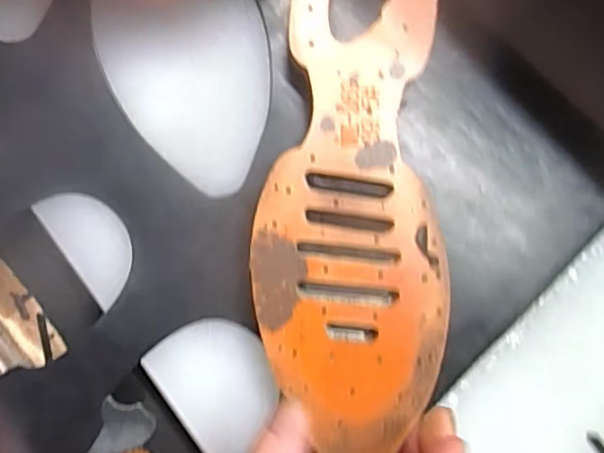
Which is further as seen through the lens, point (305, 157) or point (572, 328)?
point (572, 328)

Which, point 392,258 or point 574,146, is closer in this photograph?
point 392,258

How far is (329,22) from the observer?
300mm

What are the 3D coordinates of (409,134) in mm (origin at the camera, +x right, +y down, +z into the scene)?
(61, -53, 318)

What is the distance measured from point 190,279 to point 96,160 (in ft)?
0.290

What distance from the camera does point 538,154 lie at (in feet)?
1.084

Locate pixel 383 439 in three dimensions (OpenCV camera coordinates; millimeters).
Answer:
(40, 105, 296)

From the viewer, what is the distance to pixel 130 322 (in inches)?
12.27

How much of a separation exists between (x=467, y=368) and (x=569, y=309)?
0.217 feet

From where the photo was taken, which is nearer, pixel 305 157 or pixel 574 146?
pixel 305 157

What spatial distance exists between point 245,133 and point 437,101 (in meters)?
0.113

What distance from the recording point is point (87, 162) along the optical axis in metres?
0.315

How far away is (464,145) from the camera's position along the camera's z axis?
1.072 ft

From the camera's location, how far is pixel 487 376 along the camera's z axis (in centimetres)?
32.7

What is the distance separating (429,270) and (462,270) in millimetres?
33

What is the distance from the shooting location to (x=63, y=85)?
311 millimetres

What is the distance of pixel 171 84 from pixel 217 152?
1.98 inches

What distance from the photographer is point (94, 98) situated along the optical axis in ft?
1.025

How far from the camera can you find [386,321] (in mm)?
297

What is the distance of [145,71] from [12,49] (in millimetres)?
80

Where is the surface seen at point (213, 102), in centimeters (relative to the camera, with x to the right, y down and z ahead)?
(-5.3, -7.4, 32.2)
